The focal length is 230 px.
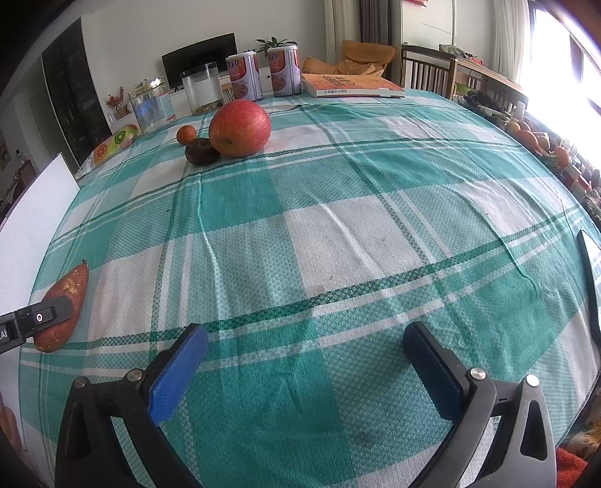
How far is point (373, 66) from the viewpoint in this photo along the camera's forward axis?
4.059 ft

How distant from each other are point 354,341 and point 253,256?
3.18 inches

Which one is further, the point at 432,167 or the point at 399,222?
the point at 432,167

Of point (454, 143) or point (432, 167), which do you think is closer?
point (432, 167)

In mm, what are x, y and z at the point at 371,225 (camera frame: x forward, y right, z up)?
(157, 47, 23)

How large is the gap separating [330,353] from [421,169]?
0.197 meters

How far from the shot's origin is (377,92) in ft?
1.224

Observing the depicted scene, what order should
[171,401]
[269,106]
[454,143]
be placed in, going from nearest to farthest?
[171,401]
[454,143]
[269,106]

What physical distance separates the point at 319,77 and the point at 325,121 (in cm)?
26.8

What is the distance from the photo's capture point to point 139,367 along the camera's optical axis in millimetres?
101

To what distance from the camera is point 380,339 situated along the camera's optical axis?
10.8 centimetres

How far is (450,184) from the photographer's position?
186mm

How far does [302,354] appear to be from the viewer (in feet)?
0.350

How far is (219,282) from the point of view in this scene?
5.35 inches

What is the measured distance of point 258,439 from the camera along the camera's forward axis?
8.1cm

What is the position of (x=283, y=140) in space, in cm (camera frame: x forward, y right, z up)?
(25.0, -2.5, 14.0)

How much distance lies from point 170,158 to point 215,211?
179 mm

